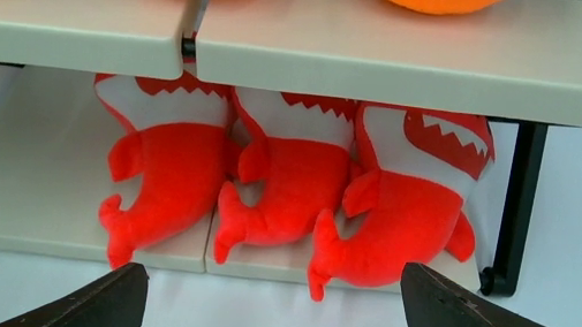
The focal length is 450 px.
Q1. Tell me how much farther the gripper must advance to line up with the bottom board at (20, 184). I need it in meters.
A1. 0.190 meters

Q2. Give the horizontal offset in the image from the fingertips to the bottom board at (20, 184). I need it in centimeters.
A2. left: 22.7 centimeters

